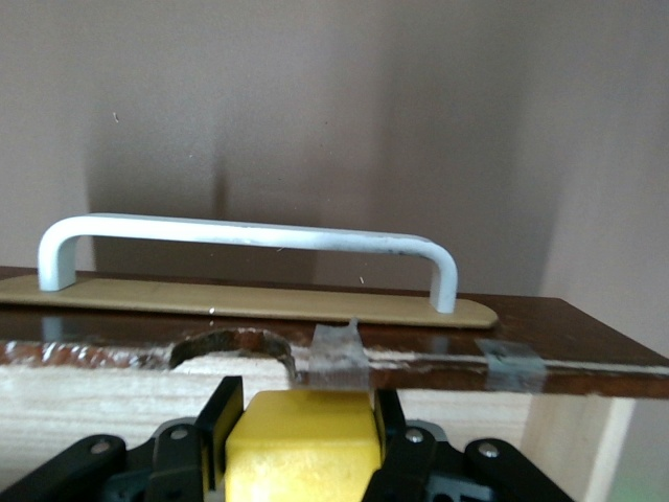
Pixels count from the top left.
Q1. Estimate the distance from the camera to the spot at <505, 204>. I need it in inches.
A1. Around 12.3 in.

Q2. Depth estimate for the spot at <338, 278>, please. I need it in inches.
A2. Around 12.7 in.

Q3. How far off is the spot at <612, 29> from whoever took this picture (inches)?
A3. Around 11.1 in.

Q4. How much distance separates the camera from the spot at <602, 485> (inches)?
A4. Around 7.8 in.

